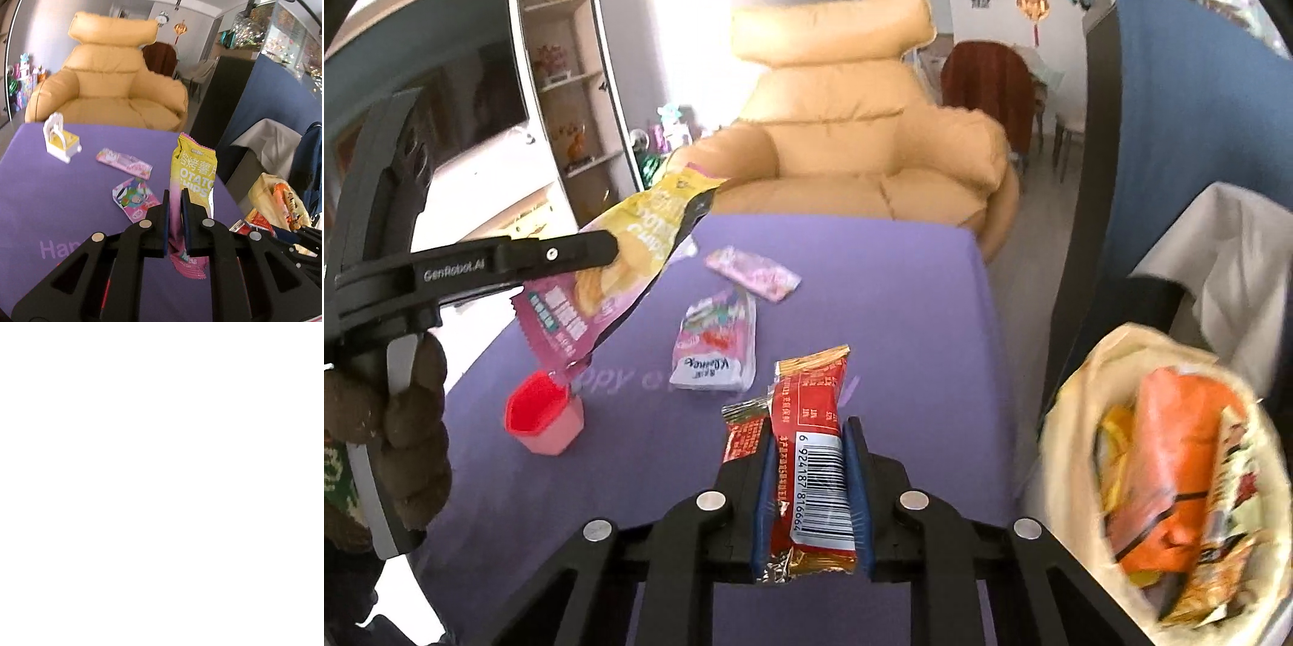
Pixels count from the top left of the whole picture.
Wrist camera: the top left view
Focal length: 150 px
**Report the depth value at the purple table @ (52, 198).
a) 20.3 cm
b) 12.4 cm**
a

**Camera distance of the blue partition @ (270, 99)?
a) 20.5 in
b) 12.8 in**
a

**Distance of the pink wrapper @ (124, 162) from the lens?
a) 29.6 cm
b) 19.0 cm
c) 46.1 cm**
a

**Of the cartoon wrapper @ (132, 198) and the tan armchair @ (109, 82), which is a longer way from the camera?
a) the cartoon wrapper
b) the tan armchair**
b

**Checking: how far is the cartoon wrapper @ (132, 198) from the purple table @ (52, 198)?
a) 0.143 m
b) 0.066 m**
a

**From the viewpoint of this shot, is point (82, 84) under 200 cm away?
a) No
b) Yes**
b

